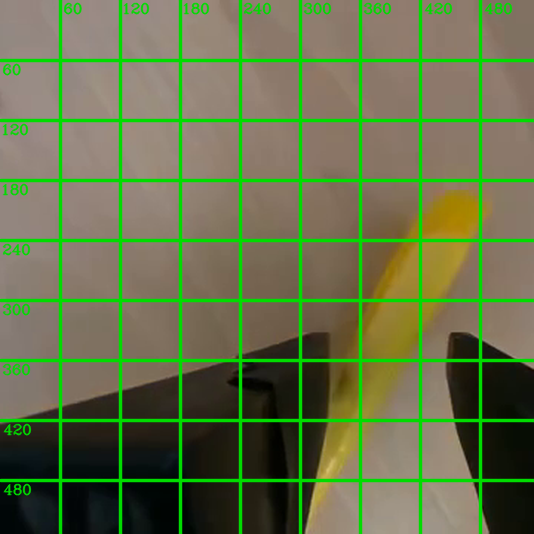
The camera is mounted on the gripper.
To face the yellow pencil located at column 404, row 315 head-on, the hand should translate 6 millimeters to the right and 9 millimeters up.
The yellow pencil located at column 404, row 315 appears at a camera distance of 108 millimeters.
